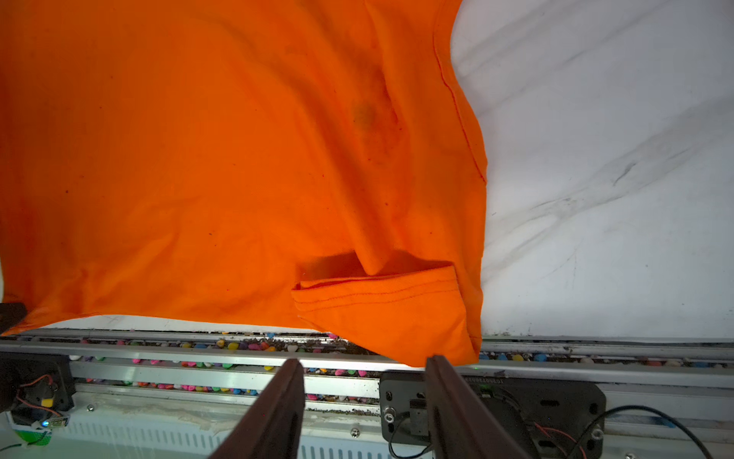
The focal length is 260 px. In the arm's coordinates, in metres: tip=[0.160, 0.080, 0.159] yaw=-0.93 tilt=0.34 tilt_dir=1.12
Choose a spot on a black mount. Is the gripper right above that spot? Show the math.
Black mount: at (483, 381)
Going straight down, the gripper lands at: (389, 261)
Error right in the picture ~ 0.092 m
Error up in the picture ~ -0.113 m
Picture right, in the arm's axes = (cos(yaw), sin(yaw)) = (cos(-0.93), sin(-0.93)) = (0.598, -0.802)
Picture up, in the arm's axes = (-sin(yaw), cos(yaw)) = (0.802, 0.598)
Move = error right * picture right + error up * picture up = 0.092 * (0.598, -0.802) + (-0.113) * (0.802, 0.598) = (-0.036, -0.141) m
New position = tip + move = (0.160, 0.080) + (-0.036, -0.141) = (0.124, -0.061) m
Length of the move = sqrt((-0.036)**2 + (-0.141)**2) = 0.146 m
Lined up (within 0.02 m)? 0.146 >= 0.02, so no
